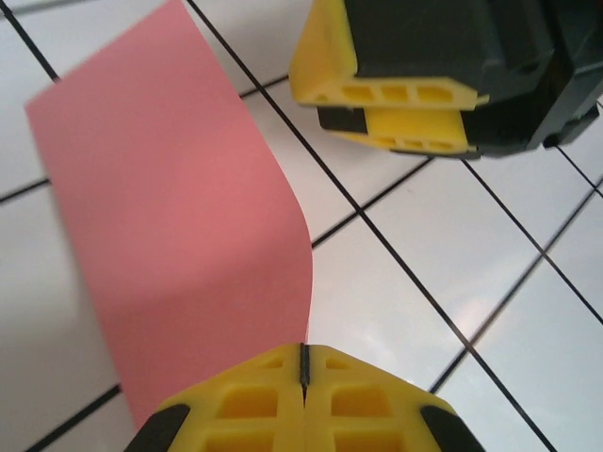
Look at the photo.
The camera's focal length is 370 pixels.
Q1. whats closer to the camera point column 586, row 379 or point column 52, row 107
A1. Checking point column 586, row 379 against point column 52, row 107, the one with less depth is point column 52, row 107.

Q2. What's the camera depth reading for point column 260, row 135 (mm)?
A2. In camera coordinates, point column 260, row 135 has a depth of 221 millimetres.

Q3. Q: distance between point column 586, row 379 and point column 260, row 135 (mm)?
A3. The real-world distance between point column 586, row 379 and point column 260, row 135 is approximately 251 millimetres.

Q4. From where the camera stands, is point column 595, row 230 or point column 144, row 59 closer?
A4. Out of point column 595, row 230 and point column 144, row 59, closest to the camera is point column 144, row 59.

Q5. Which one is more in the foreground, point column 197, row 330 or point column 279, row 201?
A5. Between point column 279, row 201 and point column 197, row 330, the nearer to the camera turns out to be point column 197, row 330.

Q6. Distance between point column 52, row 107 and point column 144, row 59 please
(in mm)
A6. distance from point column 52, row 107 to point column 144, row 59 is roughly 59 millimetres

